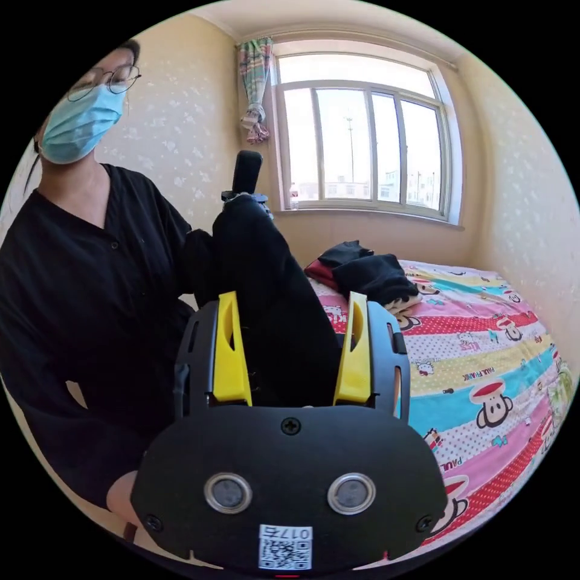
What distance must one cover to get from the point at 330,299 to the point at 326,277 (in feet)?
0.428

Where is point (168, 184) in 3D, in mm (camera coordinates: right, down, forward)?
(-613, -576, 634)

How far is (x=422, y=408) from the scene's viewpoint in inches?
11.69

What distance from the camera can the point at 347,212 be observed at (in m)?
1.329

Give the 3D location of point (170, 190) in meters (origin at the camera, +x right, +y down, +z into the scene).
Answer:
(-0.612, -0.553, 0.654)

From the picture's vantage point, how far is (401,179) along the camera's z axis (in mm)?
1153

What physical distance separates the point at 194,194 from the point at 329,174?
3.890ft

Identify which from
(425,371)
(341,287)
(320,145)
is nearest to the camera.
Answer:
(425,371)

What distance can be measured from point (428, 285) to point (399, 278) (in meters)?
0.345

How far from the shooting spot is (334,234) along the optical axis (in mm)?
1465

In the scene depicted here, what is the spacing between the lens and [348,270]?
671mm

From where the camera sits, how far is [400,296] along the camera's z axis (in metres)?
0.557

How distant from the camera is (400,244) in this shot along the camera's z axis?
4.358 feet

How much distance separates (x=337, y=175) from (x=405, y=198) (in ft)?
2.266

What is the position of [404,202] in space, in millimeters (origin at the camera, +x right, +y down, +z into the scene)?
(1108, -896, 1259)

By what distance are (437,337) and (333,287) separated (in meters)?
0.483

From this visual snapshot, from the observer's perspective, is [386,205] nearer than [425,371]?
No

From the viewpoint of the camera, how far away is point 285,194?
142.3 cm

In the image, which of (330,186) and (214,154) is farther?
(330,186)

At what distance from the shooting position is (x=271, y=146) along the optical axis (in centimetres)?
113.7

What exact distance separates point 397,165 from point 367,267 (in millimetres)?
1377

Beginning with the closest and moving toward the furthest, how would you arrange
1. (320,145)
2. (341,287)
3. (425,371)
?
(425,371) < (341,287) < (320,145)

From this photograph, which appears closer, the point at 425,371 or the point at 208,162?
the point at 425,371
